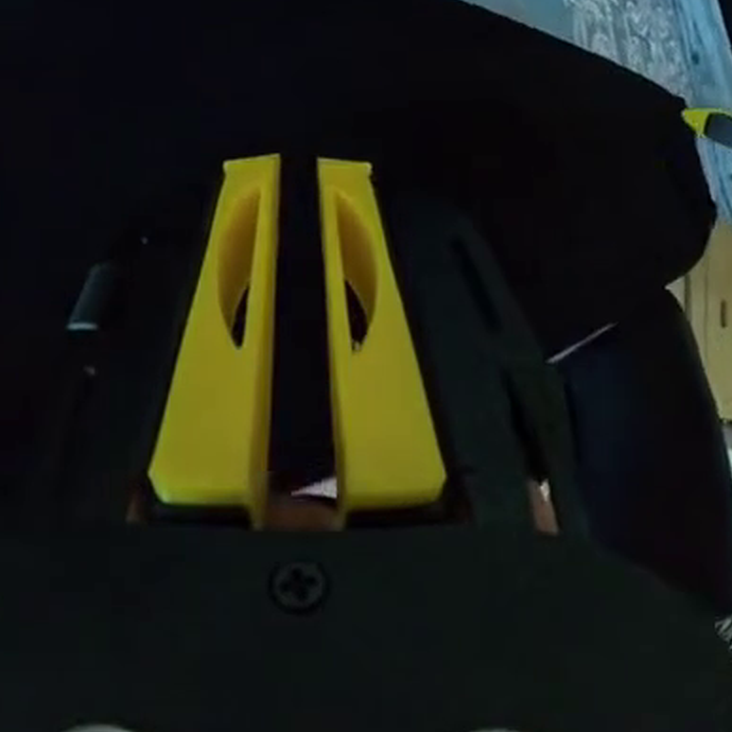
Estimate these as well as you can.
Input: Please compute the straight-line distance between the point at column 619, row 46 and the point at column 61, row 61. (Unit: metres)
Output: About 0.890 m apart.
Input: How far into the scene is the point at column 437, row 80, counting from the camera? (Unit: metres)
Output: It's about 0.491 m away.
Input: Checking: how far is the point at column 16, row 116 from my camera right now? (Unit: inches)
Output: That's 10.4 in.
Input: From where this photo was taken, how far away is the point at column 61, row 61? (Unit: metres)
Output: About 0.271 m.
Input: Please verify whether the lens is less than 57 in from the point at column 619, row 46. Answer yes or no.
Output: Yes
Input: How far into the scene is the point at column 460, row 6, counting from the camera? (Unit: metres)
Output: Somewhere near 0.502 m.
